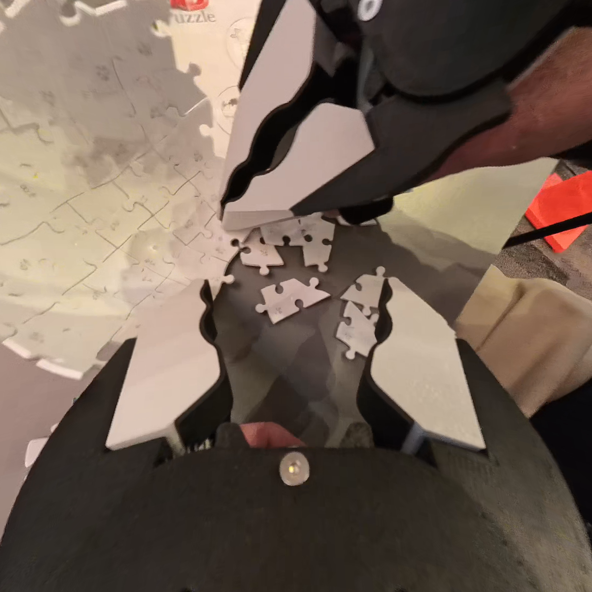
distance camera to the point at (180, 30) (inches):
7.3
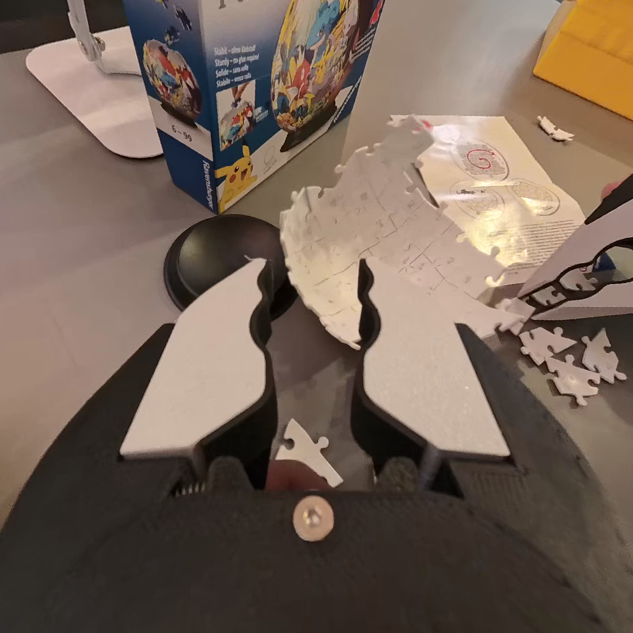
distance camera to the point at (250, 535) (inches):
2.0
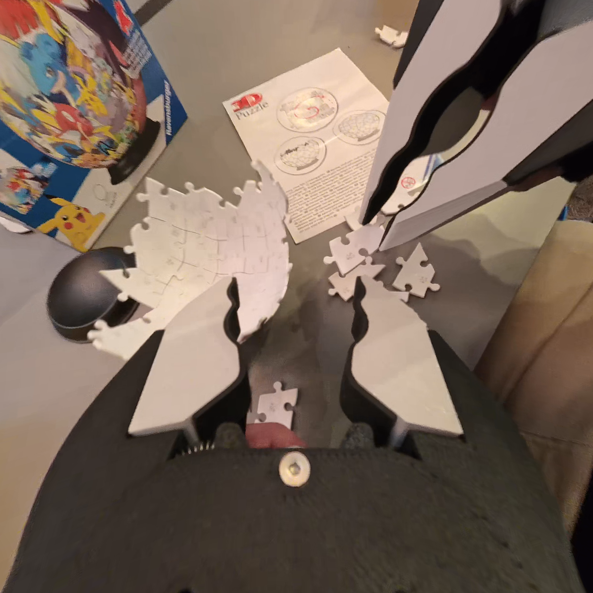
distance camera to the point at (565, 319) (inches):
7.2
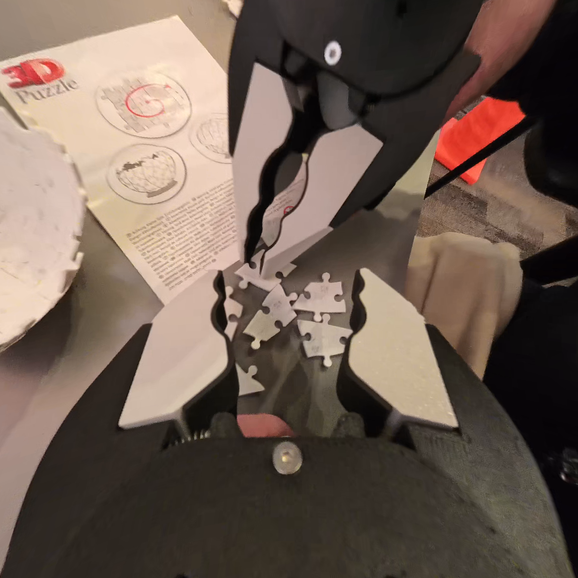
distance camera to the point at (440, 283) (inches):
8.8
